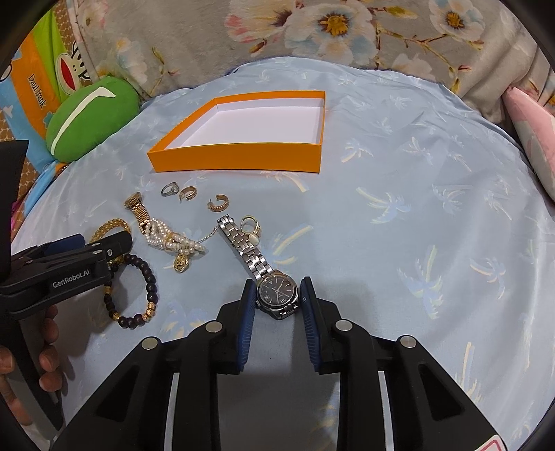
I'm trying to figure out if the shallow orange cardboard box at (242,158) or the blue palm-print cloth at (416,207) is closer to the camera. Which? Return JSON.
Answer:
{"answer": "blue palm-print cloth"}
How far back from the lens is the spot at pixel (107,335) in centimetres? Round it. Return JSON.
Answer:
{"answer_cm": 11}
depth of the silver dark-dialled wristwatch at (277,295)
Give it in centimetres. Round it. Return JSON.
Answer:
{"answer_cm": 12}
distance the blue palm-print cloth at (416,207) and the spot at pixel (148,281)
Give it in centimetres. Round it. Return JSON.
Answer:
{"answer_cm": 22}
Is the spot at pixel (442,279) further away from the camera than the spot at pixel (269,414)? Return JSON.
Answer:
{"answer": true}
